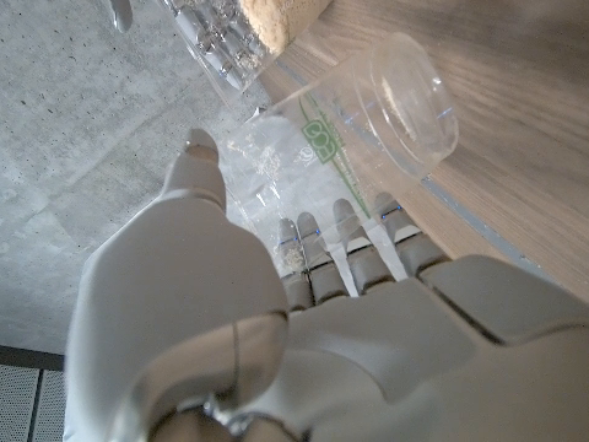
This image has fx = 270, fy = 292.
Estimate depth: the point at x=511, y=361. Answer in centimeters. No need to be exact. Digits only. 5
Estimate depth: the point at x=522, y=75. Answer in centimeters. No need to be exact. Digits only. 13
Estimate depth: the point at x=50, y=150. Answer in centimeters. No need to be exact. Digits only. 82
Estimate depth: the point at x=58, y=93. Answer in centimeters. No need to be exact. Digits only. 75
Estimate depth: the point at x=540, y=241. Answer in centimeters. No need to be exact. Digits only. 18
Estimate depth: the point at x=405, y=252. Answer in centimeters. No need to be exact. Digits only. 11
